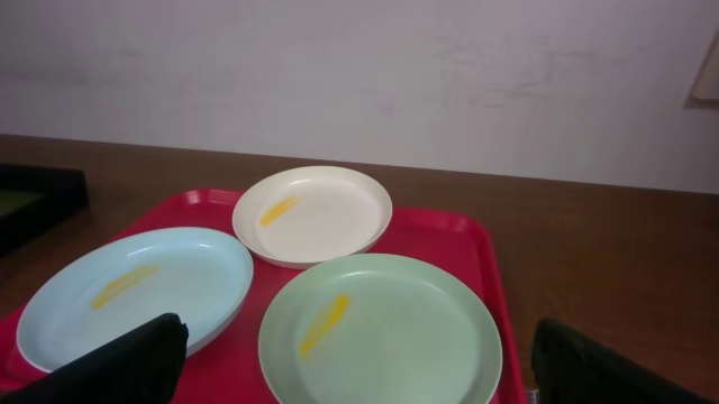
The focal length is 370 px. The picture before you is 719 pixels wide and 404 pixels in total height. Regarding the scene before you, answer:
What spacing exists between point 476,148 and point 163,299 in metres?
0.48

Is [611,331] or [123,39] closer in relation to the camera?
[611,331]

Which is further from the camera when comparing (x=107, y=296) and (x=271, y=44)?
(x=271, y=44)

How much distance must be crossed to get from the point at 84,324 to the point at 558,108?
629 mm

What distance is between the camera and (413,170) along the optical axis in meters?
0.61

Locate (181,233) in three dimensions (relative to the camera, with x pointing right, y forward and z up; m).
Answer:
(-0.194, 0.403, -0.037)

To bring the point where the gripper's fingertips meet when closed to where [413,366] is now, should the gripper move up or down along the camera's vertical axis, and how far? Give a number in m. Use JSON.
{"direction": "down", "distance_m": 0.093}

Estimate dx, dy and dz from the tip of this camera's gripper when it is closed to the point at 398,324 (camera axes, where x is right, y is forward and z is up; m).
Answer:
(0.036, 0.220, -0.073)

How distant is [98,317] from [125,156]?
0.43 meters

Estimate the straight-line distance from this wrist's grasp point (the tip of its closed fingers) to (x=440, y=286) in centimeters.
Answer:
26.6

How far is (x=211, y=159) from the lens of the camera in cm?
64.5

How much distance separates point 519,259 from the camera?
1.318 feet

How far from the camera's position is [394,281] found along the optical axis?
359mm

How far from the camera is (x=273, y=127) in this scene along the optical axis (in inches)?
25.05

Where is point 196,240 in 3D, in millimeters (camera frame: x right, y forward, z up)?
(-176, 400, -44)

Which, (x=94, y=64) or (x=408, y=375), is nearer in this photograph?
(x=408, y=375)

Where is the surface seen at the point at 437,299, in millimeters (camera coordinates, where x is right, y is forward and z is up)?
(76, 338, -92)

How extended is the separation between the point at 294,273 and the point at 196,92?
428 millimetres

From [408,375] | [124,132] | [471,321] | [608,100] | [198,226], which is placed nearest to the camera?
[408,375]

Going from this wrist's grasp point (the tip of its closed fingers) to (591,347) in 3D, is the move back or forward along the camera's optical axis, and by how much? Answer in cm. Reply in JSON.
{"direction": "back", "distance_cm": 2.1}

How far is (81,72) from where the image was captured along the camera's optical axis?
2.163 feet

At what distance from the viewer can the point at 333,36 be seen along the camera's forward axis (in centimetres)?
55.0

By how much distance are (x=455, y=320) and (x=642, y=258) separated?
252 mm

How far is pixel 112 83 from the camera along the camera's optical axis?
65.8 cm

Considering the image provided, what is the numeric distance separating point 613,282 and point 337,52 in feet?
1.53

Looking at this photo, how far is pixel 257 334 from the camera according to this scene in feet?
1.02

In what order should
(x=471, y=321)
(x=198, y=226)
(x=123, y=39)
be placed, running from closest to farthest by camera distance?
(x=471, y=321) < (x=198, y=226) < (x=123, y=39)
